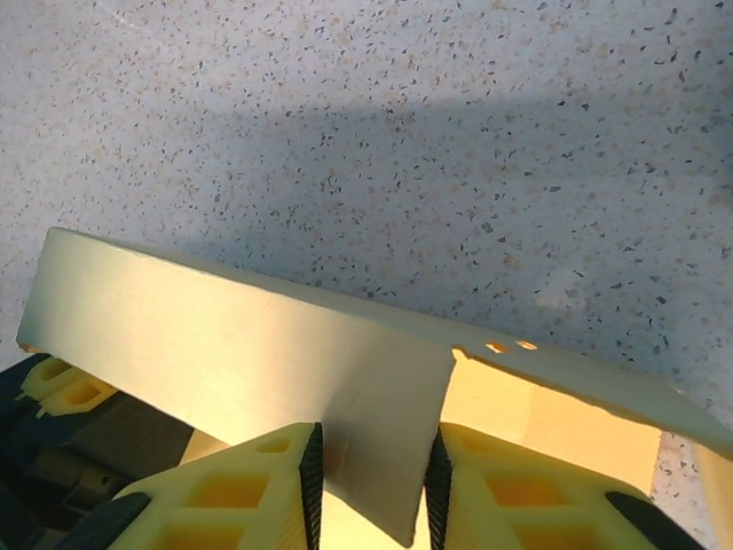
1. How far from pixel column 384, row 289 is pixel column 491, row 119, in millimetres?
83 mm or so.
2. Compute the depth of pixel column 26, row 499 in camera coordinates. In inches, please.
5.4 in from the camera.
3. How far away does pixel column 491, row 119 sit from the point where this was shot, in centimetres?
Approximately 17.9 cm.
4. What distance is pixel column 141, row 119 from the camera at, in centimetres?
Looks like 29.2 cm.
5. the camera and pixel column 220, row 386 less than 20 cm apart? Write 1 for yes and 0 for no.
1
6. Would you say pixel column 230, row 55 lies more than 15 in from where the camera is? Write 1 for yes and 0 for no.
0
